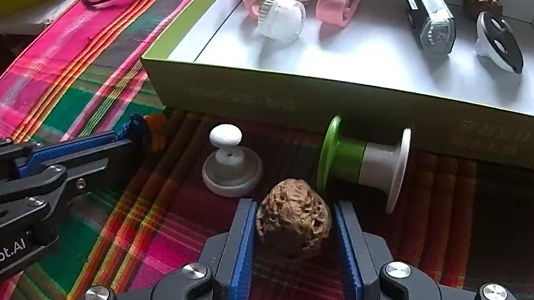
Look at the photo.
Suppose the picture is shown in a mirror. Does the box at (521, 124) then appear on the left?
yes
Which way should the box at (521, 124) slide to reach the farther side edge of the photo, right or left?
left
